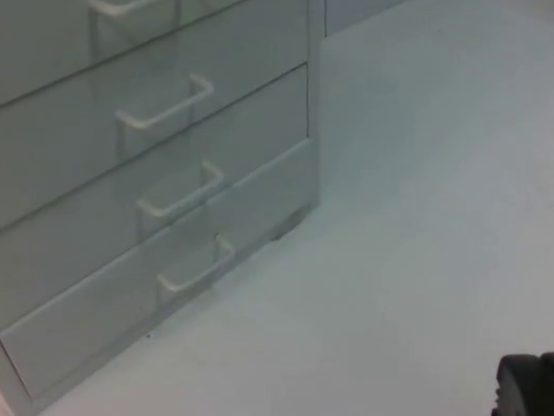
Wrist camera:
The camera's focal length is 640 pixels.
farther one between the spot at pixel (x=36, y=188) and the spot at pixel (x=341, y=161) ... The spot at pixel (x=341, y=161)
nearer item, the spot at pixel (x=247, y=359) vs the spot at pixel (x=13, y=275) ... The spot at pixel (x=13, y=275)
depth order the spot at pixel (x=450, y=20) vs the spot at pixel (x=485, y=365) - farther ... The spot at pixel (x=450, y=20)
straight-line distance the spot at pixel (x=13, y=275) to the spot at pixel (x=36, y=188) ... 62 millimetres
